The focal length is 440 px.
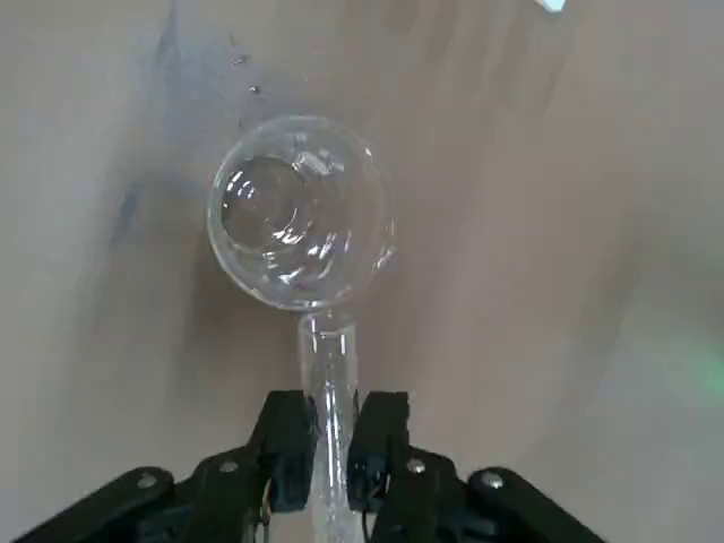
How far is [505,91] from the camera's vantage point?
30.7cm

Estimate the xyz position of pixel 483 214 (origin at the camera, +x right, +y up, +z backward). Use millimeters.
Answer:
(87, 45, -321)

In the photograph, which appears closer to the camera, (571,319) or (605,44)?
(605,44)

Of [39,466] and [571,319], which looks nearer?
[39,466]

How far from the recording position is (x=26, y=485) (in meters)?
0.25

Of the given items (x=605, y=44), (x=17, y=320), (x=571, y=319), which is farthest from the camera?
(x=571, y=319)

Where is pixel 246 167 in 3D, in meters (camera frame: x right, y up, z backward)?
(-0.067, 0.061, -0.246)

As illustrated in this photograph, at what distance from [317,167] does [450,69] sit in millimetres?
115

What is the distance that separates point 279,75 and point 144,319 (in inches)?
6.39

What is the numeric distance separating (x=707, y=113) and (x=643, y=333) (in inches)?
8.02

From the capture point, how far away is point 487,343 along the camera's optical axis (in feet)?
1.14

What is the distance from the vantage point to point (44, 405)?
0.24 meters

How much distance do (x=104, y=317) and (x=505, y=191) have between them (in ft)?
0.91

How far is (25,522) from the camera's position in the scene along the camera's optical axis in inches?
9.93

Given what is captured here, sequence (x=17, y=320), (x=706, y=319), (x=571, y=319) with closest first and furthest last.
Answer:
1. (x=17, y=320)
2. (x=571, y=319)
3. (x=706, y=319)

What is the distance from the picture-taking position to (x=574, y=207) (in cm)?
35.1

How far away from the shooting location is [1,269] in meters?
0.22

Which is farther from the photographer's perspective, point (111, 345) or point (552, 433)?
point (552, 433)

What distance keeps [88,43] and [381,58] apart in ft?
0.52

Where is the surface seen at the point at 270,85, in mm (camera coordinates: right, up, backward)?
(-55, 110, -252)

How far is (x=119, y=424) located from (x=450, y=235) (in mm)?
246

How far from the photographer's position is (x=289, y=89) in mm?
256

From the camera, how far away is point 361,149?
27.4 centimetres
